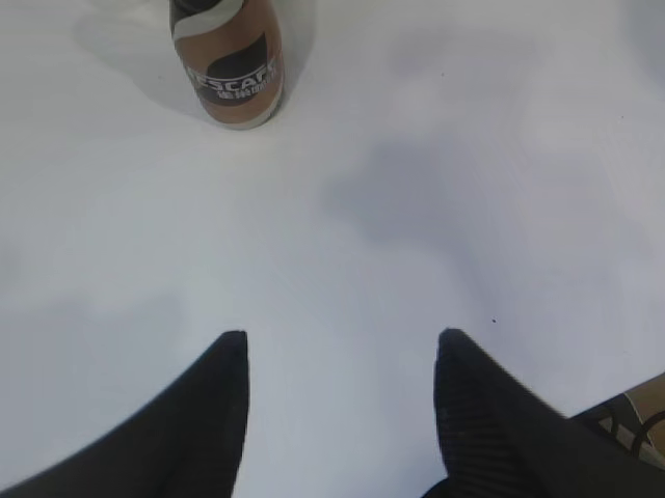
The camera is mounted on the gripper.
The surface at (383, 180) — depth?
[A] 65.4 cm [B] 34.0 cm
[B]
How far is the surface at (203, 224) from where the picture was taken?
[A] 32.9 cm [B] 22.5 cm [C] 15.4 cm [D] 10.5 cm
[A]
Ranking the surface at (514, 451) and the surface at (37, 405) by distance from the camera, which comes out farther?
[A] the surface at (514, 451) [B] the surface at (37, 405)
[B]
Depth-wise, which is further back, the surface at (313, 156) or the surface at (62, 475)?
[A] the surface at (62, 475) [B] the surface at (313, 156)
[B]
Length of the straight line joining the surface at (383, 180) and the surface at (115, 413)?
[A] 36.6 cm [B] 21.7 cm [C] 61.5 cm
[B]
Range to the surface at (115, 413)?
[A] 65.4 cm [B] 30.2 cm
[B]
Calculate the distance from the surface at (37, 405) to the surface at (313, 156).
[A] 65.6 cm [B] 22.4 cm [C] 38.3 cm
[B]
